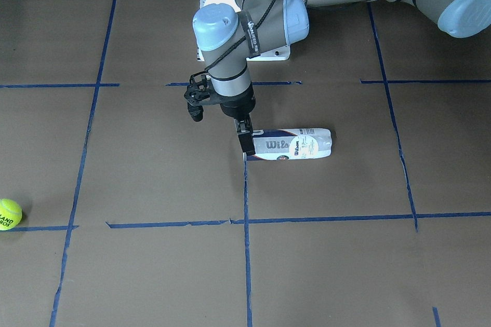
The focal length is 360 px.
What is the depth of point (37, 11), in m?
1.068
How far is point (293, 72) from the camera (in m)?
1.015
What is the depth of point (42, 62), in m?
0.988
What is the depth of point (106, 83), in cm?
97.0
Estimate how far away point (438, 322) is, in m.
0.758
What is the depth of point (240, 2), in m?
0.693
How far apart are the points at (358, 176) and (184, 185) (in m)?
0.428
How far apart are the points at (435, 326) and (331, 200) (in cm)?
34.7
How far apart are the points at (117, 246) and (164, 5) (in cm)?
74.6
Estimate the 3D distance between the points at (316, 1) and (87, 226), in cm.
69.7
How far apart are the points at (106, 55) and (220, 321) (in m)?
0.783
